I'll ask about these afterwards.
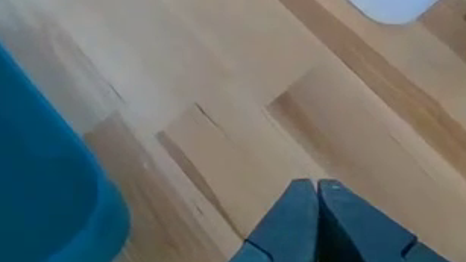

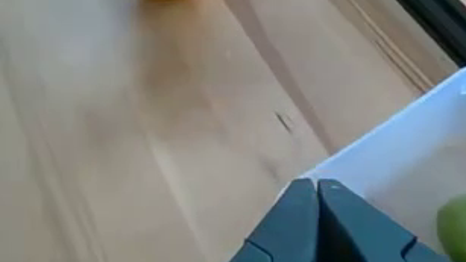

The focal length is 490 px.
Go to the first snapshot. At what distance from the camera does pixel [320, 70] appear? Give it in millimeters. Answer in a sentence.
Pixel [320, 70] lies at roughly 230 mm from the camera.
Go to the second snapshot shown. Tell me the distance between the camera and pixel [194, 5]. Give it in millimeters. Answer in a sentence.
Pixel [194, 5] sits 346 mm from the camera.
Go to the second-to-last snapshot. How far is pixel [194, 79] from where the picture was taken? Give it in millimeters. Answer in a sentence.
Pixel [194, 79] has a depth from the camera of 234 mm.
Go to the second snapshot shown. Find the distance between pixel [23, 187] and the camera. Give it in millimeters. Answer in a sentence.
The depth of pixel [23, 187] is 310 mm.
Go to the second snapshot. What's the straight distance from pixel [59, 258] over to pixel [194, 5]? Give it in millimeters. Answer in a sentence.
The distance of pixel [59, 258] from pixel [194, 5] is about 184 mm.
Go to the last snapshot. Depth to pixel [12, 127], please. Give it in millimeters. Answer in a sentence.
Pixel [12, 127] lies at roughly 332 mm from the camera.
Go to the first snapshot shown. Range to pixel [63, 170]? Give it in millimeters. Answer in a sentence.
The depth at pixel [63, 170] is 224 mm.
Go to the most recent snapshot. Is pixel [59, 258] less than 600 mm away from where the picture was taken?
Yes.
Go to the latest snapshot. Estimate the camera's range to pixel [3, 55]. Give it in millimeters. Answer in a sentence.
The depth at pixel [3, 55] is 362 mm.
